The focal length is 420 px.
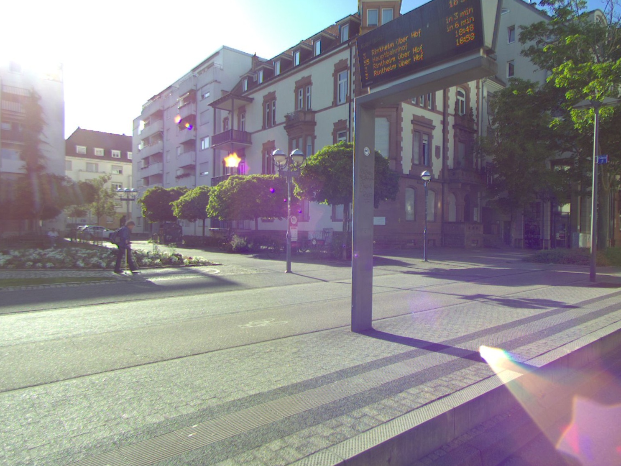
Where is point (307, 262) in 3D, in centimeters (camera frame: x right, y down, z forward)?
(-10, 115, 1699)

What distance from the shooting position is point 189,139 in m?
50.4

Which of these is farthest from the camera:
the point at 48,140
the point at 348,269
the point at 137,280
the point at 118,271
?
the point at 48,140

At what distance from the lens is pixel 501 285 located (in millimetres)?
9359

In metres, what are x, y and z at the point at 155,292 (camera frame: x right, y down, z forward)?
(-3.46, 1.28, 9.48)

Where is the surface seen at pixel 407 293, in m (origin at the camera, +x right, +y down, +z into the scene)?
(1.97, 1.18, 8.31)

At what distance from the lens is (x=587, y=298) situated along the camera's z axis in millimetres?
7153

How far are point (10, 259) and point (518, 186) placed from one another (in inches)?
1111

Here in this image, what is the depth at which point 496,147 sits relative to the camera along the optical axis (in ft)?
93.3

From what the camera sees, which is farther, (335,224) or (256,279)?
(335,224)

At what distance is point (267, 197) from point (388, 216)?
8.42m

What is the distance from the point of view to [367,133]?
16.7 ft

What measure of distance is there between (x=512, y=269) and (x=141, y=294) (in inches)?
457

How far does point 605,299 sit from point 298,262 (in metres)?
10.8

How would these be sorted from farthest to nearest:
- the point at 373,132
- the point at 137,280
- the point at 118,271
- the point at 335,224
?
the point at 335,224 > the point at 118,271 > the point at 137,280 > the point at 373,132

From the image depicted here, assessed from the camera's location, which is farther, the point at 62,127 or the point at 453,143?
the point at 62,127

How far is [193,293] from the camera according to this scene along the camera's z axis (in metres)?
9.49

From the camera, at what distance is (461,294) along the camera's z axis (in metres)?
7.99

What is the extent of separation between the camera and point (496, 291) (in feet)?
27.5

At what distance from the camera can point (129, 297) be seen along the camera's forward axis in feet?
29.2

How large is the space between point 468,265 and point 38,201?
27844 millimetres

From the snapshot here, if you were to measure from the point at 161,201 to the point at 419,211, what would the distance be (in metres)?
24.2

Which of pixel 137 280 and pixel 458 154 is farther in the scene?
pixel 458 154
